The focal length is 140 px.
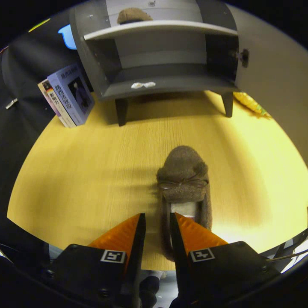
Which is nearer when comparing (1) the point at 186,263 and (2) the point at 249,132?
(1) the point at 186,263

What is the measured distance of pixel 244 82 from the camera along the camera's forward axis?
227mm

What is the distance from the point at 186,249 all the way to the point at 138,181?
0.744 ft

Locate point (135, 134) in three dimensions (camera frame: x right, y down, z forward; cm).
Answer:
(-5.1, -6.3, 38.6)

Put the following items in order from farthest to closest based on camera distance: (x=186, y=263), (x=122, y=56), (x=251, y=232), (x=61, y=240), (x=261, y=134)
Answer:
(x=122, y=56)
(x=261, y=134)
(x=61, y=240)
(x=251, y=232)
(x=186, y=263)

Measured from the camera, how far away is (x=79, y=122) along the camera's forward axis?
469 mm

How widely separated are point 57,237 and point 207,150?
436 mm

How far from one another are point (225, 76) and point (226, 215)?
403 mm

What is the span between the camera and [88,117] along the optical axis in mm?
506

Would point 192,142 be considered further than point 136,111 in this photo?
No

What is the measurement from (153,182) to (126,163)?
0.291 ft

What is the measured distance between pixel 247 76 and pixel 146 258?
0.462 m

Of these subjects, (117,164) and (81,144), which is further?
(81,144)

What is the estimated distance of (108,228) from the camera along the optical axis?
9.12 inches

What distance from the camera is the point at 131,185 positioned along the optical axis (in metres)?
0.290

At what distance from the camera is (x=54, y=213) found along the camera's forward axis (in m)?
0.255

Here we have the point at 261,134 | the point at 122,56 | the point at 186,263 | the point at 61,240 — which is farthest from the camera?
the point at 122,56

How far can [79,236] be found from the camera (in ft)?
0.715

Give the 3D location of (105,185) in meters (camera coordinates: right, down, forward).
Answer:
(-0.109, 0.081, 0.296)

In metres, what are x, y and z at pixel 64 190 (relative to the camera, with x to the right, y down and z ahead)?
(-0.230, 0.106, 0.296)

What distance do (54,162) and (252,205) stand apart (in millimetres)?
550

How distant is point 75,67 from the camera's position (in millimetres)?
363

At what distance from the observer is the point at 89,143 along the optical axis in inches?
15.96
